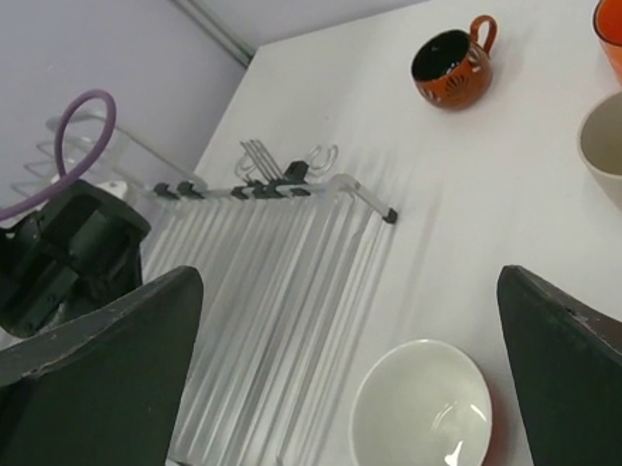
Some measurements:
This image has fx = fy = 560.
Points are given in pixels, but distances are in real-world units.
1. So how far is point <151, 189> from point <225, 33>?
38.1 centimetres.
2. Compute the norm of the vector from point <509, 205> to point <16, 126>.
68.0 centimetres.
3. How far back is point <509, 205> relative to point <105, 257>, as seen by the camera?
7.0 centimetres.
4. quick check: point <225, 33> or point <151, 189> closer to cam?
Point <151, 189>.
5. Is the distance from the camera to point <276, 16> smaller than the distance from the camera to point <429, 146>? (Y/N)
N.
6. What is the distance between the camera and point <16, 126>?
80.2 centimetres.
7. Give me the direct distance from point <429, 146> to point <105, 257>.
35.4 centimetres.
